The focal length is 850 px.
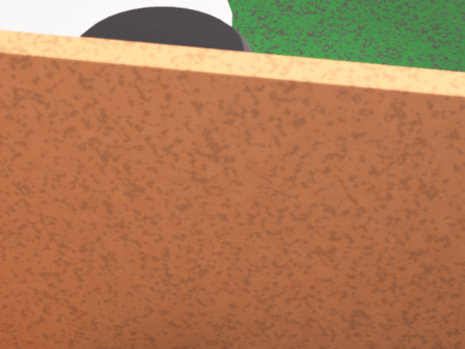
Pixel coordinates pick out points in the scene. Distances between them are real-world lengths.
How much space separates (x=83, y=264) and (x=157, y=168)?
0.168ft

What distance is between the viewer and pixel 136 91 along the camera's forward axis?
0.732 ft

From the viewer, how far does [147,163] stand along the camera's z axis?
239 millimetres

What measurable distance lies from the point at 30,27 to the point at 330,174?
4.302 feet

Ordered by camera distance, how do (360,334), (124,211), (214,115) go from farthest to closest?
(360,334)
(124,211)
(214,115)

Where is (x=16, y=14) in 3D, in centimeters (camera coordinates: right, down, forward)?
(-38.1, -28.1, 149.3)

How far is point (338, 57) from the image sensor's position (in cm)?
224.8

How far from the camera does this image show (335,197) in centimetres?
23.8

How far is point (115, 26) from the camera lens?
345 millimetres

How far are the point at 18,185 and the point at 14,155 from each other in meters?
0.01

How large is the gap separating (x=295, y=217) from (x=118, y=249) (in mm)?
58

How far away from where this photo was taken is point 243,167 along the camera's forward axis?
23.5 centimetres

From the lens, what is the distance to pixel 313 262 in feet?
0.84

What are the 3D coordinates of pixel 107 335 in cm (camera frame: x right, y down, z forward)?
(-4.3, 5.6, 29.4)

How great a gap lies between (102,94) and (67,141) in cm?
2.1

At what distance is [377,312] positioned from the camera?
26.7 cm

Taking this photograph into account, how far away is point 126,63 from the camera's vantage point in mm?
218

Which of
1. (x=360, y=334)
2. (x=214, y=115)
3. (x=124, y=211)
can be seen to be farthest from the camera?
(x=360, y=334)

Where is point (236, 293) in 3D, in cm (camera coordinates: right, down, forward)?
(0.1, 3.8, 27.0)

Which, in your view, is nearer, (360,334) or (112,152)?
(112,152)

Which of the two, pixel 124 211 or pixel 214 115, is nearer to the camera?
pixel 214 115

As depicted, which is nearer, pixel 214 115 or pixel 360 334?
pixel 214 115
